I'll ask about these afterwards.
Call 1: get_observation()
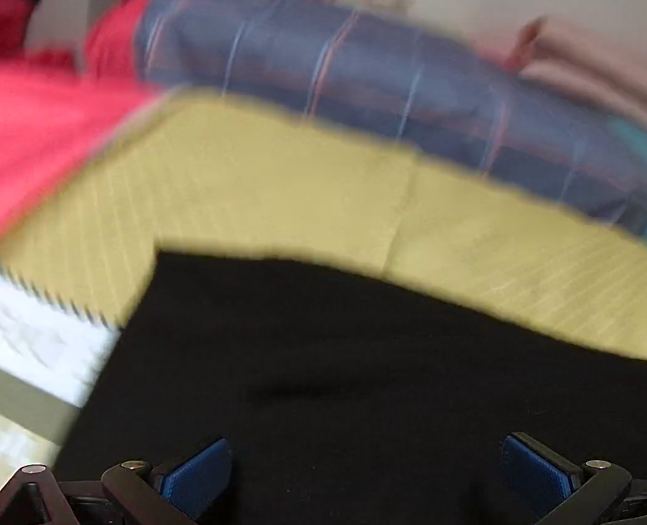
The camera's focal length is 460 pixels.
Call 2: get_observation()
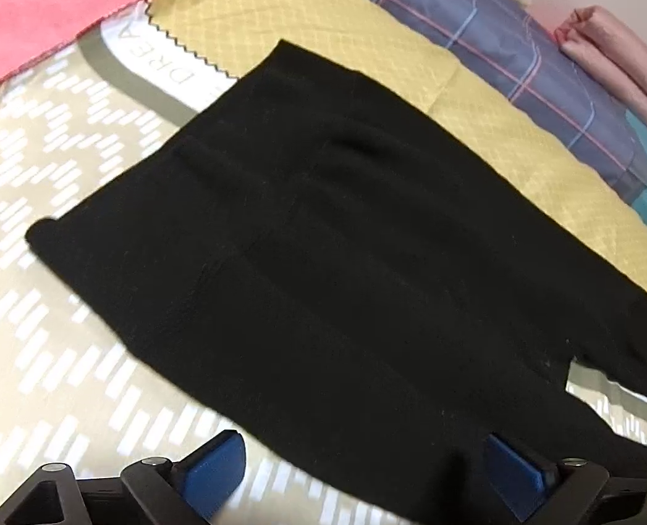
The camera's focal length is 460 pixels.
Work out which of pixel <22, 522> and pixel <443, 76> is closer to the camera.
pixel <22, 522>
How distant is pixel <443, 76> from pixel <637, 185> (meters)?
0.728 meters
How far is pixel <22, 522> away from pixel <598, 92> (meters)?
1.293 meters
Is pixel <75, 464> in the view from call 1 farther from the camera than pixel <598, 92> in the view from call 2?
no
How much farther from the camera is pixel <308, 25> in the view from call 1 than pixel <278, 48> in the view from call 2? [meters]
0.548 meters
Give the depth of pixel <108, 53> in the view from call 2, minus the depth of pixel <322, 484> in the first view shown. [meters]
0.089 meters
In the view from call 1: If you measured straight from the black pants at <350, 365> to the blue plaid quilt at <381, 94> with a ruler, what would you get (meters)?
0.671 meters
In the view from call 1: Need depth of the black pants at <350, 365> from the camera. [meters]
0.213 meters
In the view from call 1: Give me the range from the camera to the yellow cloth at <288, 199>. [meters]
0.317 meters
